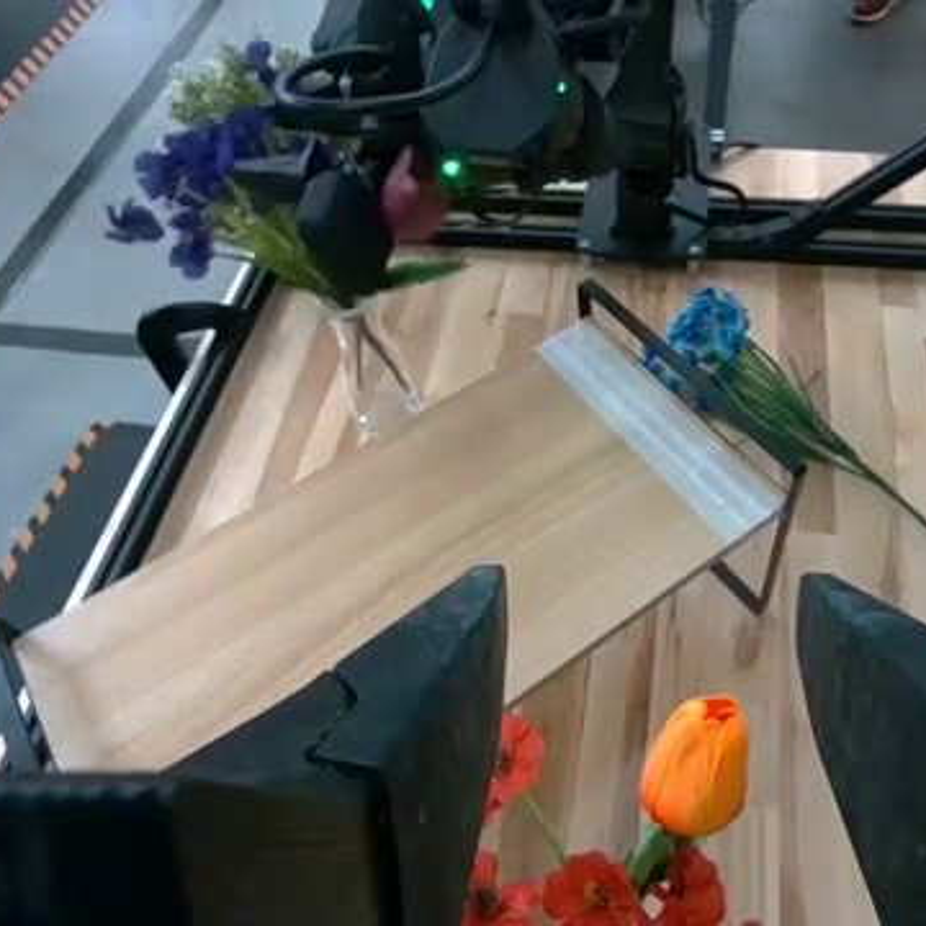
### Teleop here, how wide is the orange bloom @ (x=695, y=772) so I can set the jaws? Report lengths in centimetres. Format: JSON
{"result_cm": 3.3}

